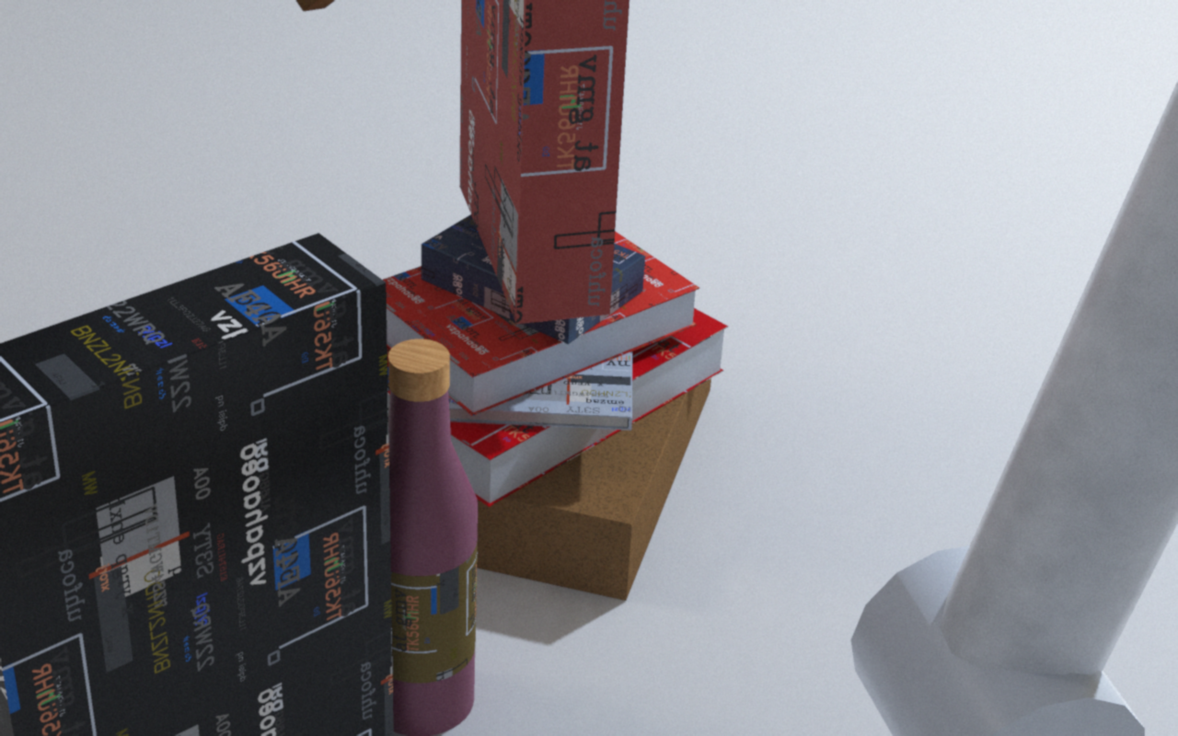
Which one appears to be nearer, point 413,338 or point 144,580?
point 144,580

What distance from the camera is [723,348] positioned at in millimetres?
1359

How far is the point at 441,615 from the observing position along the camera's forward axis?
0.979 metres

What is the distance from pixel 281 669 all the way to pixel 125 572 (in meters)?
0.126

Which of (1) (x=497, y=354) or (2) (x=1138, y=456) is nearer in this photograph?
(2) (x=1138, y=456)

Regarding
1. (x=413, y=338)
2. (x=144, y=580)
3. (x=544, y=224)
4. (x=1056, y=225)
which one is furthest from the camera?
(x=1056, y=225)

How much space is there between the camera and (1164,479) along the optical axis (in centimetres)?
78.0

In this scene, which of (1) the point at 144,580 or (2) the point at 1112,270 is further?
(1) the point at 144,580

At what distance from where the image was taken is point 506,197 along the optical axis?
3.500ft

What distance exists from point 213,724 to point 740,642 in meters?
0.331

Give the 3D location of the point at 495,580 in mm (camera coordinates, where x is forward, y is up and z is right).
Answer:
(1136, -129, -57)

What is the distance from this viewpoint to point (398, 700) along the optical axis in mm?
1012

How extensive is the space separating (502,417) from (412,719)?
0.626ft

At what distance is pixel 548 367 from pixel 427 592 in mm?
201

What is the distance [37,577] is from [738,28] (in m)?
1.180

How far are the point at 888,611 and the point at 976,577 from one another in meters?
0.066

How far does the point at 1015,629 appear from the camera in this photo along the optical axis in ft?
2.712

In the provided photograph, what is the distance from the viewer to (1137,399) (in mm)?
763

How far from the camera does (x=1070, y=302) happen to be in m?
1.435

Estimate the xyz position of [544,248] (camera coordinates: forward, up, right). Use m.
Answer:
(1.054, 0.067, -0.025)

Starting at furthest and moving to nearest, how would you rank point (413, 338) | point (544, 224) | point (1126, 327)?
point (413, 338) → point (544, 224) → point (1126, 327)

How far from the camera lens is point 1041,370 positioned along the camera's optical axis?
135.5cm

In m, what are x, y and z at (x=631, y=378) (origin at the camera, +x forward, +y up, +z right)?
(1.138, -0.006, 0.026)
